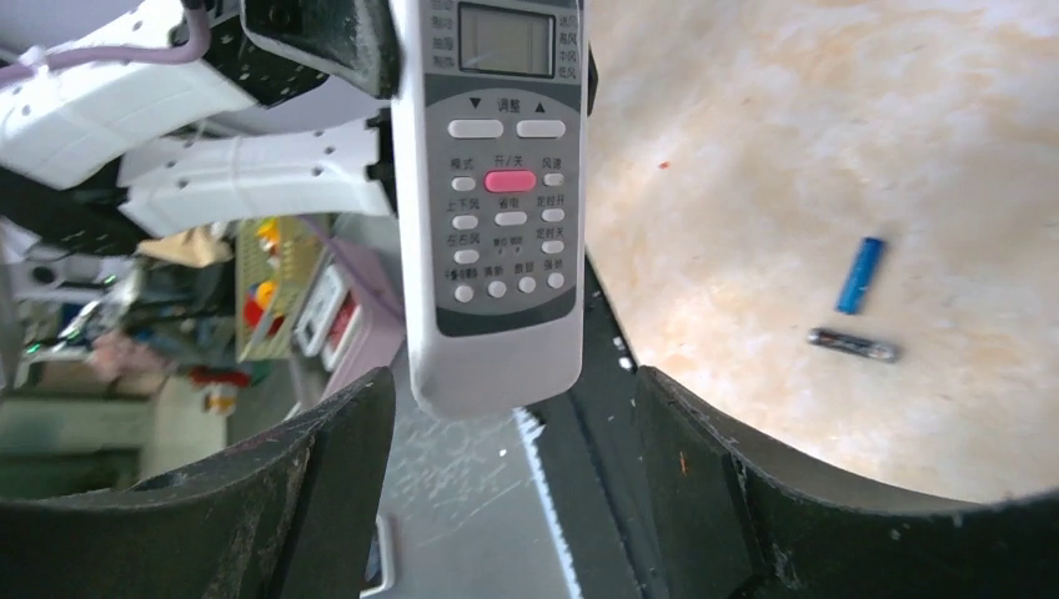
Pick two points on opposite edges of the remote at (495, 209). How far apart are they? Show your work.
True size ≈ 5.2 cm
Opposite edges: (398, 209), (583, 209)
Apparent size = 583 − 398 = 185 px
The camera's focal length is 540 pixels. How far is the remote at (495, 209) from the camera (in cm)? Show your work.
Distance = focal length × true size / apparent size = 540 × 5.2 / 185 = 15.2 cm
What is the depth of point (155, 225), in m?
0.420
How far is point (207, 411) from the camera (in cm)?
410.9
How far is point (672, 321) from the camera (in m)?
0.381
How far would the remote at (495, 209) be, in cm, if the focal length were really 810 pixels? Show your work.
Distance = focal length × true size / apparent size = 810 × 5.2 / 185 = 22.8 cm
